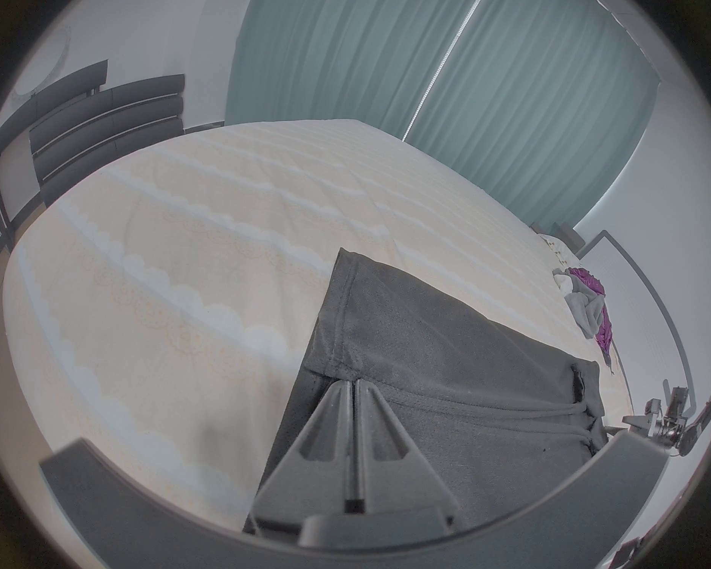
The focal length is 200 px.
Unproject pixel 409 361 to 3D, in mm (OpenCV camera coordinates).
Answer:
(33, 47, 113)

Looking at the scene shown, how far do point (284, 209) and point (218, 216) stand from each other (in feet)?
0.21

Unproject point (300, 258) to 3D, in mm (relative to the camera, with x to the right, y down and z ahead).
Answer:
(-43, -21, 151)

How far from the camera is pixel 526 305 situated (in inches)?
10.50

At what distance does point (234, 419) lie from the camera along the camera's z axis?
2.77 inches

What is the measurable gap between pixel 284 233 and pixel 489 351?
204mm

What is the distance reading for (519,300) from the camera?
264 millimetres

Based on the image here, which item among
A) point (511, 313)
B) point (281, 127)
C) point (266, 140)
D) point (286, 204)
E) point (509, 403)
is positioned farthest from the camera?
point (281, 127)

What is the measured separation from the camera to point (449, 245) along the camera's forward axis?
26.8cm

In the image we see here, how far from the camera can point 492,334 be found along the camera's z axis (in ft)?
0.51

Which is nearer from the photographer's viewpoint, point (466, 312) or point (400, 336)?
point (400, 336)

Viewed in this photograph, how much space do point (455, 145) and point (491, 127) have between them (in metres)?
0.30

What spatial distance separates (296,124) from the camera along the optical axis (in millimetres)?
457

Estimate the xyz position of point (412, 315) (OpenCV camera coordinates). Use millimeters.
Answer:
(41, 22, 137)

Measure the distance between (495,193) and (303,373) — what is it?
1.80 m

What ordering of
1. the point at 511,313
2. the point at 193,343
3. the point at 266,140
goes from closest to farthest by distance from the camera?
1. the point at 193,343
2. the point at 511,313
3. the point at 266,140

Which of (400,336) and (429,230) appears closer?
(400,336)

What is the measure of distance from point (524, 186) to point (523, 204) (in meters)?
0.15

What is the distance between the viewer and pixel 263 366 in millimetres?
93

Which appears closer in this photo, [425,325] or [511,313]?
[425,325]

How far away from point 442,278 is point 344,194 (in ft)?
0.53

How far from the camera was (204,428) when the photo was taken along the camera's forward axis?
62 millimetres

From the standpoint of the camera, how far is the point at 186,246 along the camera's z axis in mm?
113
